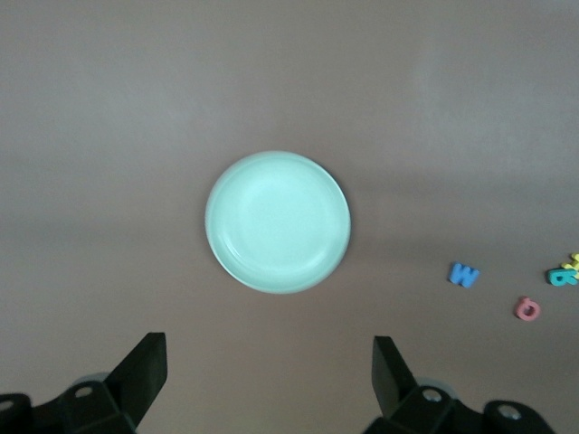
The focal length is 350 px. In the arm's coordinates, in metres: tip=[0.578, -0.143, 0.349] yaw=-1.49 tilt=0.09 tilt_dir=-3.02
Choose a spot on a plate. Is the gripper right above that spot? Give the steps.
Plate: at (278, 212)
Where the gripper would land: (284, 220)
Error right in the picture: about -0.008 m
Error up in the picture: about 0.011 m
Picture right, in the arm's axes = (cos(yaw), sin(yaw)) = (cos(-1.49), sin(-1.49)) = (0.081, -0.997)
Picture up, in the arm's axes = (-sin(yaw), cos(yaw)) = (0.997, 0.081)
Move = error right * picture right + error up * picture up = -0.008 * (0.081, -0.997) + 0.011 * (0.997, 0.081) = (0.010, 0.009) m
Goal = tip + move = (0.578, -0.143) + (0.010, 0.009) = (0.588, -0.134) m
Length of the move = sqrt(0.010^2 + 0.009^2) = 0.013 m
Lined up (within 0.02 m)? 0.013 < 0.02, so yes
